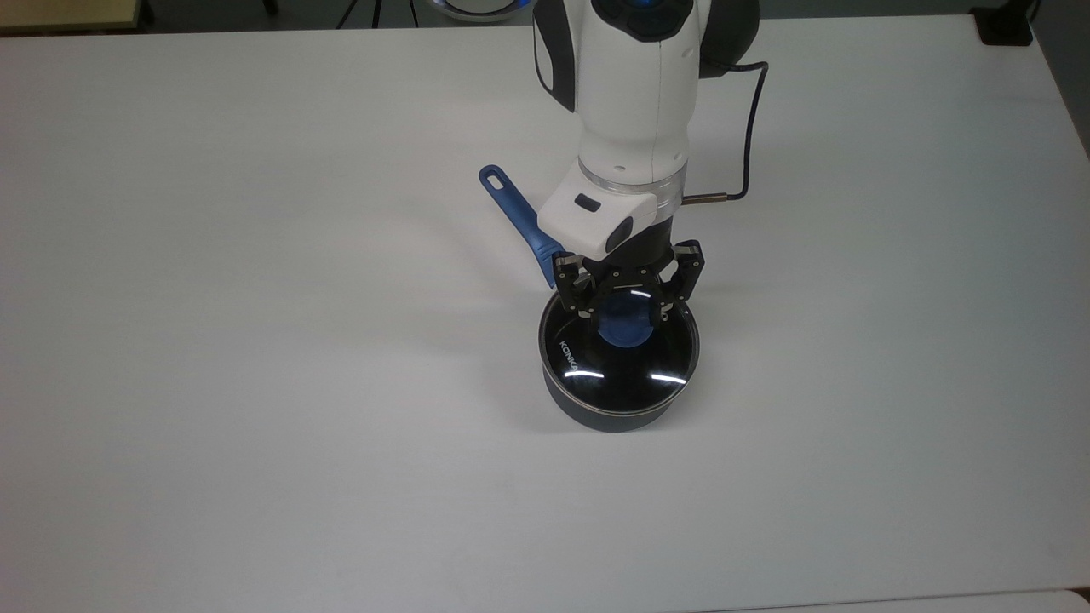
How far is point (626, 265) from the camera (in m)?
0.651
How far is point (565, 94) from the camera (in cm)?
58.3
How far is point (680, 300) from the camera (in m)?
0.729
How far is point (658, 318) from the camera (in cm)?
75.4
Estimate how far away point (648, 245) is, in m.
0.636
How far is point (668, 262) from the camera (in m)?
0.691
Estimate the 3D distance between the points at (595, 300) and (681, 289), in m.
0.082
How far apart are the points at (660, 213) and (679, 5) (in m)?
0.162
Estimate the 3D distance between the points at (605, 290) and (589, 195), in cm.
12.7
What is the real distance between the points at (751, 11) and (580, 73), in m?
0.159
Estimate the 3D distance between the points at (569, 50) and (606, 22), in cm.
6.6
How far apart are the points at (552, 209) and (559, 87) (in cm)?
9.2
